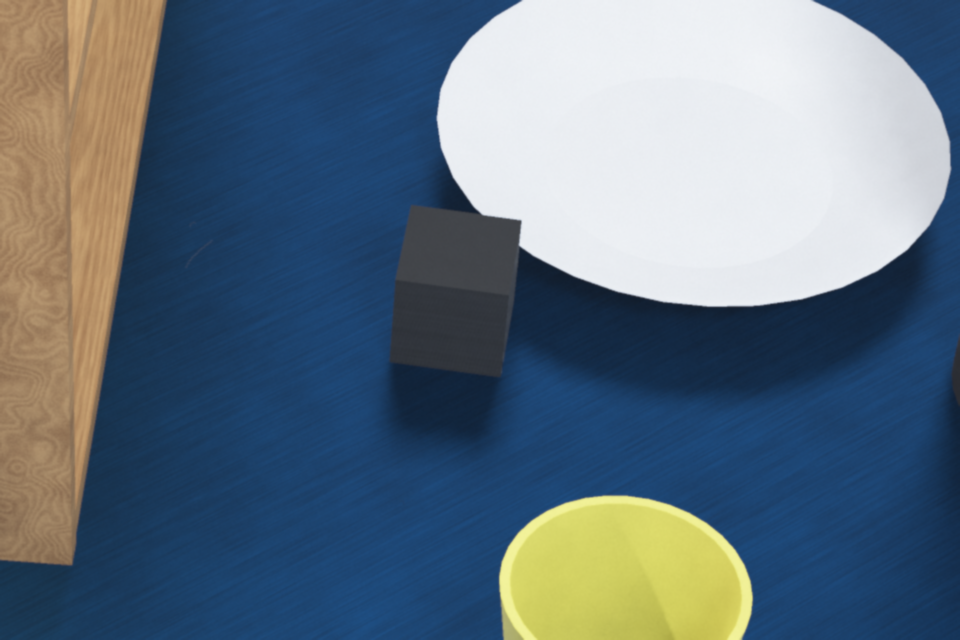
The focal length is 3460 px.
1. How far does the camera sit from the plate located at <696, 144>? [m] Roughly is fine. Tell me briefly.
Roughly 1.3 m from the viewpoint.
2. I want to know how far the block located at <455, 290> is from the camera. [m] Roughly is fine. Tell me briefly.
It's roughly 1.2 m from the lens.
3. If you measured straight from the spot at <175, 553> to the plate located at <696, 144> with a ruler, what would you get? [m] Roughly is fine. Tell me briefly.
Around 0.3 m.
